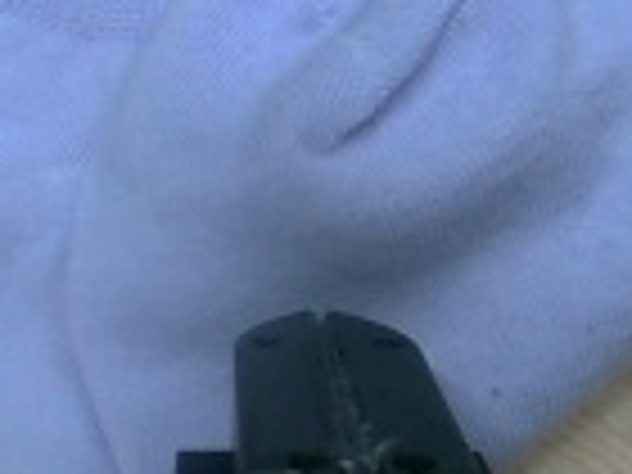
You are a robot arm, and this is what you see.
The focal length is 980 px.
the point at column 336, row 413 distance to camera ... 8.1 centimetres
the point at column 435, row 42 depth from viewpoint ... 9.9 centimetres
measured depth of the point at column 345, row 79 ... 9.6 centimetres
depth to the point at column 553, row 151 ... 9.4 centimetres
